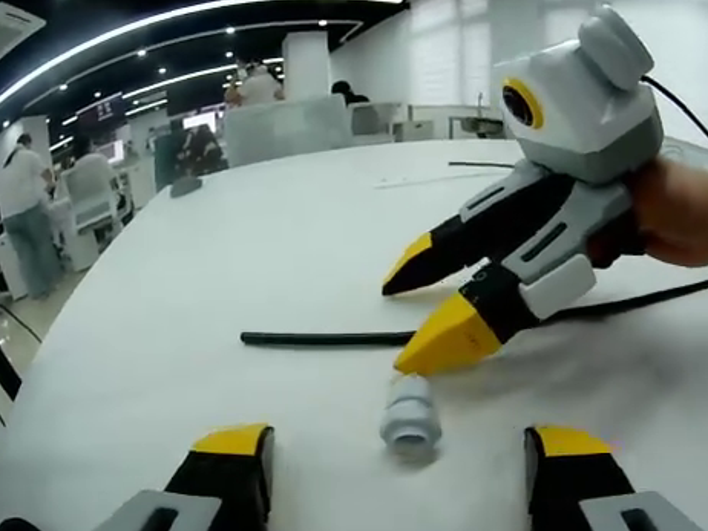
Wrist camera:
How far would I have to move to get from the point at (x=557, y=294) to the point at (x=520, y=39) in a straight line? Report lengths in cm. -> Estimated: 335.8 centimeters.
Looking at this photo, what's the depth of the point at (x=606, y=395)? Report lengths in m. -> I'd estimate 0.115 meters.
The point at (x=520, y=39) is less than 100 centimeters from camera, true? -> No.
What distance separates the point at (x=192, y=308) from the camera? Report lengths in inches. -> Looks like 9.3 inches.
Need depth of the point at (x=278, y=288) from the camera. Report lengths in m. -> Approximately 0.248 meters.
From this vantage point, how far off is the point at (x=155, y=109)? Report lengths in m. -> About 5.018 meters from the camera.
